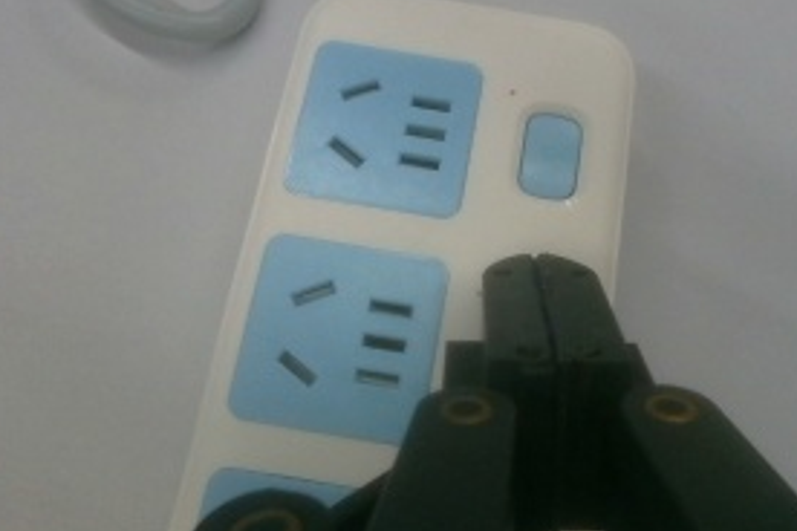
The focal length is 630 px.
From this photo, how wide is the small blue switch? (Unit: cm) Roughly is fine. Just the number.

1

